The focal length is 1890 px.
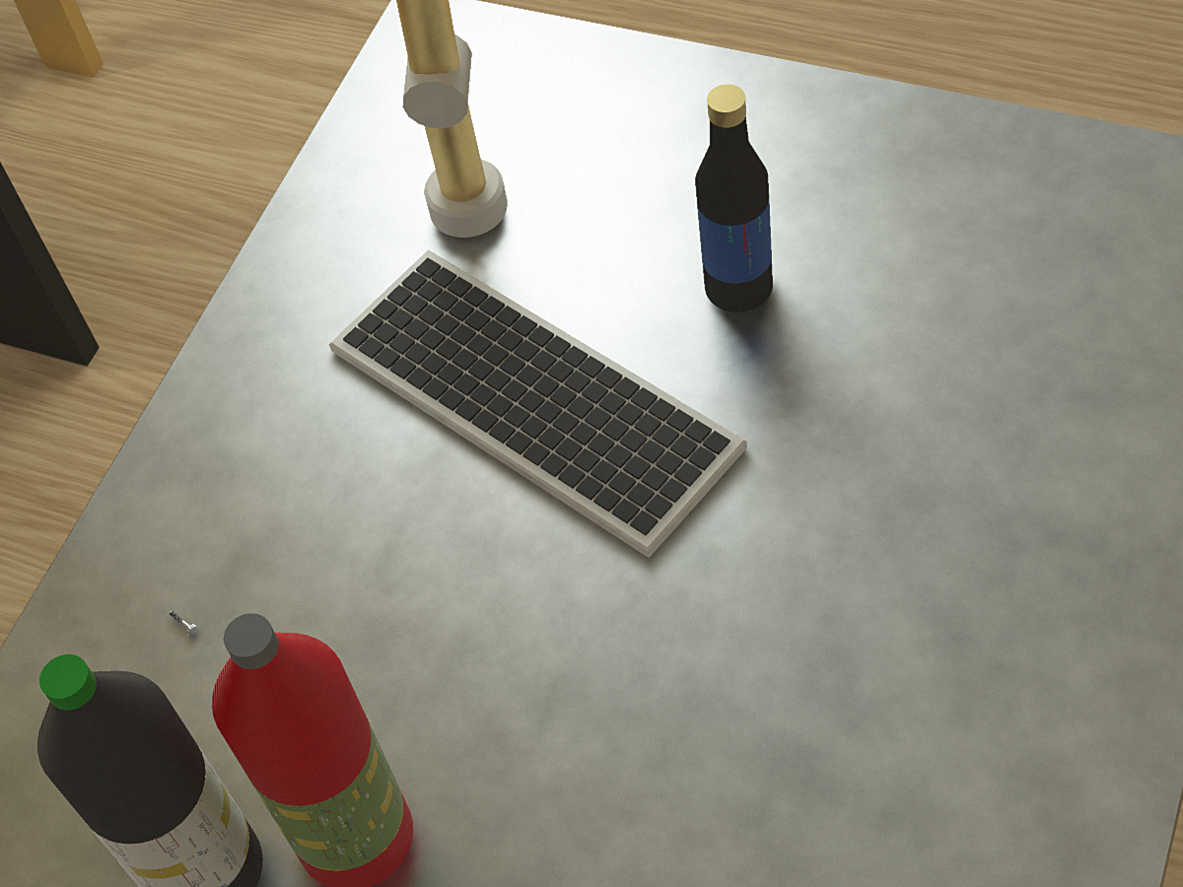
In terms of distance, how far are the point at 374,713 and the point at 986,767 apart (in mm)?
463

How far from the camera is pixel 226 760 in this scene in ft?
4.75

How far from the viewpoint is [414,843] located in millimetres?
1392

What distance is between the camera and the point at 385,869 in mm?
1369

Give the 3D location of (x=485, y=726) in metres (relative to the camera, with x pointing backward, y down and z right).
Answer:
(-1.439, 0.216, -0.081)

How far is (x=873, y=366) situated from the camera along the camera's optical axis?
1.59 meters

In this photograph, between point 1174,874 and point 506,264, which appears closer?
point 506,264

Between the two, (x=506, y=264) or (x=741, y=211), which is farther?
(x=506, y=264)

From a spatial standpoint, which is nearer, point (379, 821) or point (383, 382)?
point (379, 821)

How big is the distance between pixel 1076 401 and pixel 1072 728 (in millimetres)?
295

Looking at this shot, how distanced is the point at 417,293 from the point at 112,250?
131.3 centimetres

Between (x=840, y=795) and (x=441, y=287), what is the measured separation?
0.58m

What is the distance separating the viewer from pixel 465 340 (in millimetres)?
1629

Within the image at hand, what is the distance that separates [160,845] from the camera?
1.25 m

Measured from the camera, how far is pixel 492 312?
164.3 centimetres

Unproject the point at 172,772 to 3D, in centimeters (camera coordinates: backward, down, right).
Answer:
(-121.3, 21.1, -26.9)

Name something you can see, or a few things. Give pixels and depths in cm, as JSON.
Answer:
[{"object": "bottle", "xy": [142, 780], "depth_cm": 118.8}]

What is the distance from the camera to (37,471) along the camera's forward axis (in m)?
2.62
